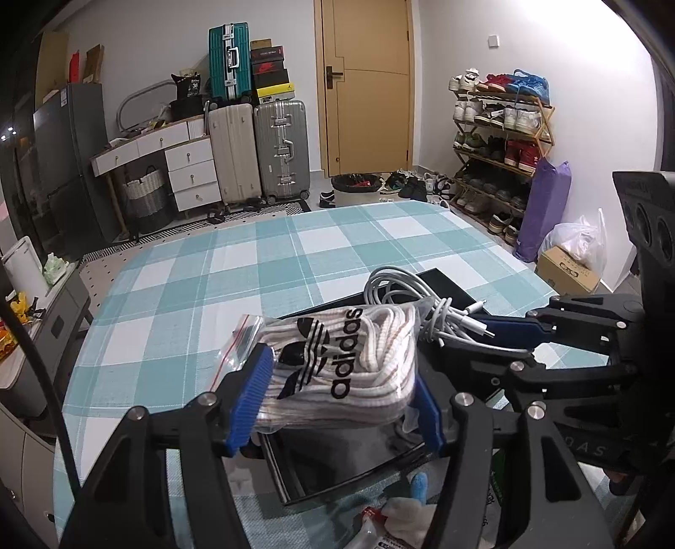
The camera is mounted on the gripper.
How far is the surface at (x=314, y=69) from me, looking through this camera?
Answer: 1.63 metres
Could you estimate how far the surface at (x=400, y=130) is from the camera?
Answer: 2.17 metres
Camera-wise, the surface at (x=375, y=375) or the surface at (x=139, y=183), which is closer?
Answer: the surface at (x=375, y=375)
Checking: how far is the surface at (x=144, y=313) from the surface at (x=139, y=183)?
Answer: 1.69 metres
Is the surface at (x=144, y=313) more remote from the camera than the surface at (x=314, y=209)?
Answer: no
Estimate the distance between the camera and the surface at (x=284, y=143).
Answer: 1.54 metres
